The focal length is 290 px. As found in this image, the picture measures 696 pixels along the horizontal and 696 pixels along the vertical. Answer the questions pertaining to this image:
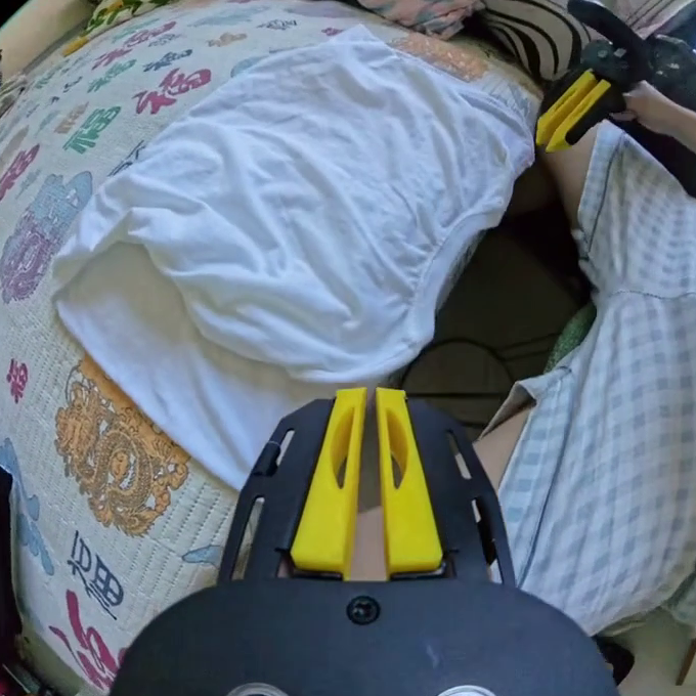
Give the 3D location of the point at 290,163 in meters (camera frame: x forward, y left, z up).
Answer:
(0.243, 0.057, 0.176)

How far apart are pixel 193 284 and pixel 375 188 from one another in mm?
179

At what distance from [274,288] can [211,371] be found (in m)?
0.079

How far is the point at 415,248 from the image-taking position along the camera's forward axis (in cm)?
25.7

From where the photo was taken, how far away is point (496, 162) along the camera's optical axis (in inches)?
12.12

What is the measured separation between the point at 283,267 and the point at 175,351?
10.8 cm

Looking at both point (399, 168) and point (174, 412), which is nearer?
point (174, 412)

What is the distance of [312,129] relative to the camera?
25.8 centimetres

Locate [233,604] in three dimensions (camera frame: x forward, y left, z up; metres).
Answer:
(0.040, 0.024, -0.050)

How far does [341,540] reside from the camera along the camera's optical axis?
59 millimetres

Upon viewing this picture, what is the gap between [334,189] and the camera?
24.3 cm

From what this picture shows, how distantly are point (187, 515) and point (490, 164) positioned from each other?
49.3 centimetres

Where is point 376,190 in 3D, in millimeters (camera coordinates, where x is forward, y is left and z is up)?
(251, -24, 148)

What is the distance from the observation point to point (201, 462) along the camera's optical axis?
19.2 cm

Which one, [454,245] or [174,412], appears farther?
[454,245]

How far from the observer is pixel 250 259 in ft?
0.715

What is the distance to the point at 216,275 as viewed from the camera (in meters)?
0.207

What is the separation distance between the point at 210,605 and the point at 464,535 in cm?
6.1

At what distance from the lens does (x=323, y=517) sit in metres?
0.066

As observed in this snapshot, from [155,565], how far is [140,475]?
0.079m

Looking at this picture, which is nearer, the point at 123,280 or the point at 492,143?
the point at 123,280
